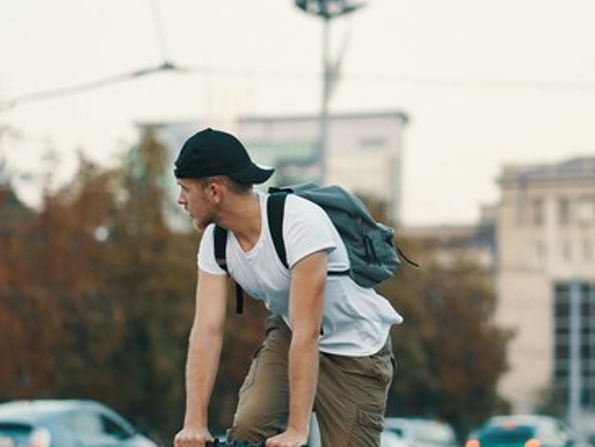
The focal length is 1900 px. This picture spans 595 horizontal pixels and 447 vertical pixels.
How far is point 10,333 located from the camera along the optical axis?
161 feet

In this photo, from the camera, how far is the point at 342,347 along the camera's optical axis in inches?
245

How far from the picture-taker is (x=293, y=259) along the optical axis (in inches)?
231

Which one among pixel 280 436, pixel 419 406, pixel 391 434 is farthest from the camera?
pixel 419 406

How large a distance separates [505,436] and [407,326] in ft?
116

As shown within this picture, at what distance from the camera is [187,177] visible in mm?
5855

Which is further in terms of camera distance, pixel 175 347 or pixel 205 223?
pixel 175 347

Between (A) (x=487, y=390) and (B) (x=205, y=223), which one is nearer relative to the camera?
(B) (x=205, y=223)

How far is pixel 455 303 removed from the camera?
3084 inches

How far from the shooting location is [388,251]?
6.28 meters

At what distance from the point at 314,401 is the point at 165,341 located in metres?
55.7

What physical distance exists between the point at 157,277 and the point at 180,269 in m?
0.81

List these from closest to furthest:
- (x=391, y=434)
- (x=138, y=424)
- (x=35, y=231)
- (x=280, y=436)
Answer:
(x=280, y=436) → (x=391, y=434) → (x=35, y=231) → (x=138, y=424)

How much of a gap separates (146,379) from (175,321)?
6.84 ft

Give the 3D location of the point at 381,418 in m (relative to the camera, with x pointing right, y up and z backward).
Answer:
(0.28, -0.65, -6.31)

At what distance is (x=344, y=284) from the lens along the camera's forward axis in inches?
242

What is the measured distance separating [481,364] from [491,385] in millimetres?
1757

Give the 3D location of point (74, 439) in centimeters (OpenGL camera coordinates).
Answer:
(-283, -274, -2414)

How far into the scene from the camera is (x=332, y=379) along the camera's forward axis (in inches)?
245

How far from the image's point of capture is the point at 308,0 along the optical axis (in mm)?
50044

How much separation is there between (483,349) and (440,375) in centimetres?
221

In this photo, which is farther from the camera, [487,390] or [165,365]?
[487,390]

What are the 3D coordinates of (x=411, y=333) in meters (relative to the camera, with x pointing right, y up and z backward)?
(4.29, -4.14, -71.68)
